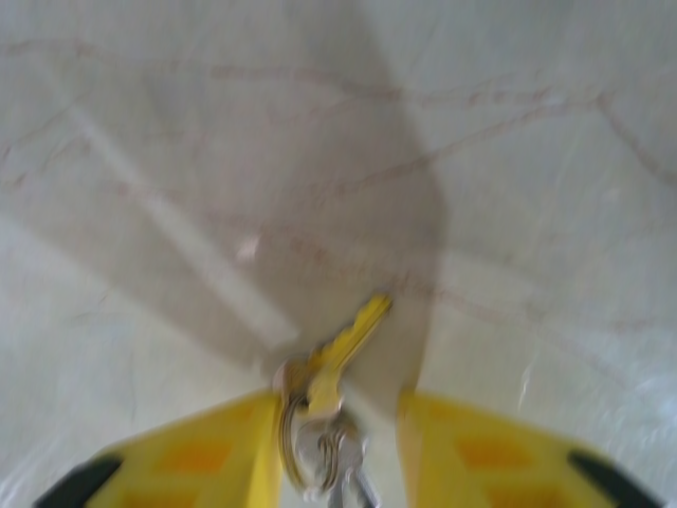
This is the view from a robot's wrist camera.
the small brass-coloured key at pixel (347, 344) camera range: 3.3 inches
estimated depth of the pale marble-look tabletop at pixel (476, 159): 2.4 inches
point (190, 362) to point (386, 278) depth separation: 1.0 inches
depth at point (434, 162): 2.5 inches
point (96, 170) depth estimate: 3.1 inches
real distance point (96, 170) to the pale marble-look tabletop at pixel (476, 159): 2.7 inches
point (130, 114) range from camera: 2.8 inches
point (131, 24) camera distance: 2.5 inches
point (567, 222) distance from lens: 2.5 inches
